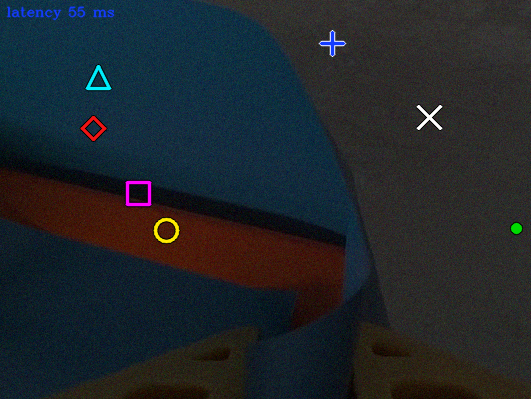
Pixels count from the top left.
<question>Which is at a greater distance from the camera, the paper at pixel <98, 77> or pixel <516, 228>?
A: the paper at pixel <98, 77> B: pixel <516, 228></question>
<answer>B</answer>
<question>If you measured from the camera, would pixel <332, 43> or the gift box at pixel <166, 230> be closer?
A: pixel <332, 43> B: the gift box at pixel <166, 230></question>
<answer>B</answer>
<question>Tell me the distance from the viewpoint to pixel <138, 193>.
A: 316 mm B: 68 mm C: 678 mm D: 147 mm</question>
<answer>D</answer>
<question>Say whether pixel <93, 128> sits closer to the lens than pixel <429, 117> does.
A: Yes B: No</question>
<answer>A</answer>
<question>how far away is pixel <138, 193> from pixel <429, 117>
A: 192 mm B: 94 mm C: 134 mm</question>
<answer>A</answer>
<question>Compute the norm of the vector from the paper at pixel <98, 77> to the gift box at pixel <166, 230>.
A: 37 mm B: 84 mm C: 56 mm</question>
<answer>A</answer>
